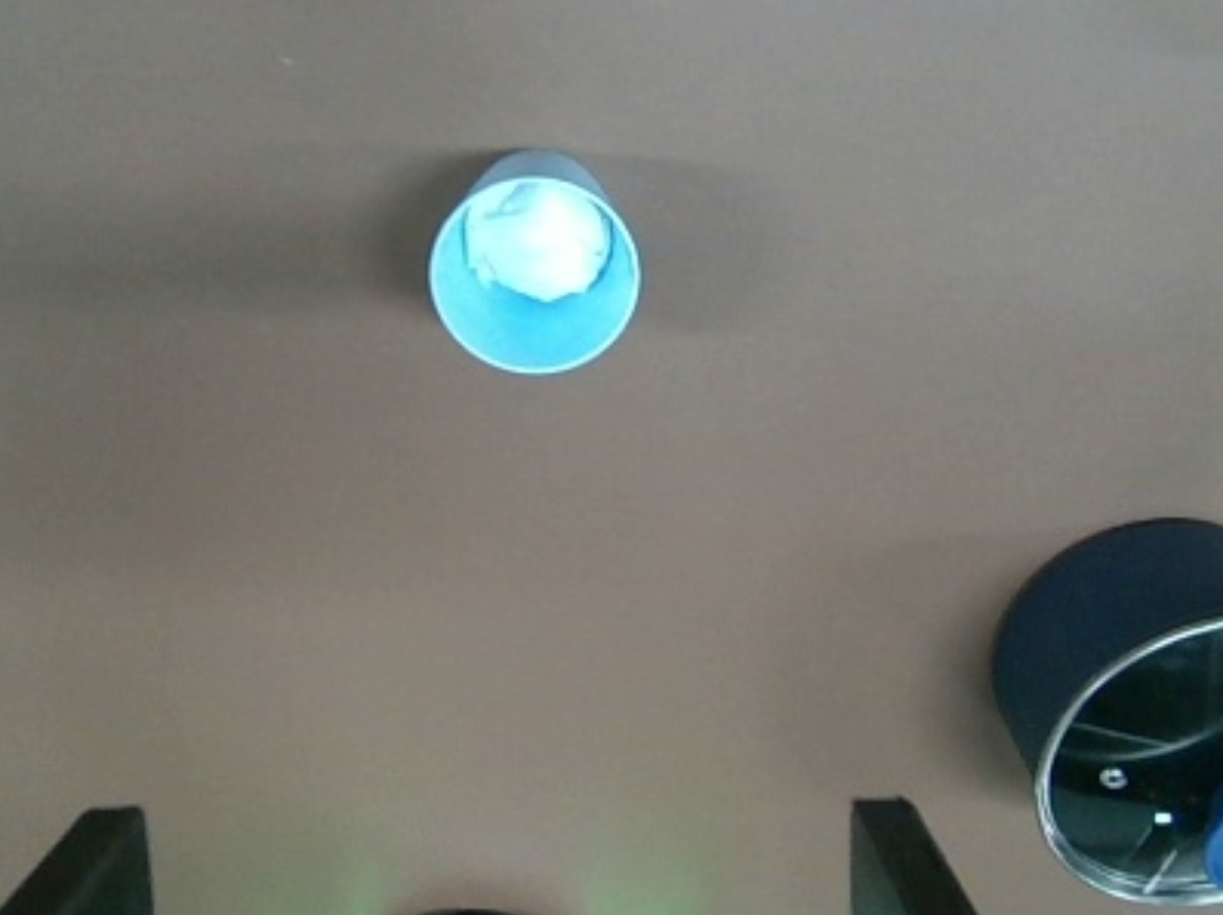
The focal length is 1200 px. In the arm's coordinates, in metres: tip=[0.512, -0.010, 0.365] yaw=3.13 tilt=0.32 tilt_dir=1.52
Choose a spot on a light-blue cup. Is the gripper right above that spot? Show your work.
Light-blue cup: at (537, 223)
Spot straight below the gripper: (555, 167)
Error right in the picture ≈ -0.008 m
Error up in the picture ≈ -0.022 m
Picture right, in the arm's axes = (cos(yaw), sin(yaw)) = (cos(3.13), sin(3.13)) = (-1.000, 0.012)
Picture up, in the arm's axes = (-sin(yaw), cos(yaw)) = (-0.012, -1.000)
Move = error right × picture right + error up × picture up = -0.008 × (-1.000, 0.012) + (-0.022) × (-0.012, -1.000) = (0.008, 0.022) m
Target = tip + move = (0.512, -0.010) + (0.008, 0.022) = (0.520, 0.012) m
Length of the move = √(0.008² + 0.022²) = 0.023 m
Lined up (within 0.02 m)? 0.023 ≥ 0.02, so no
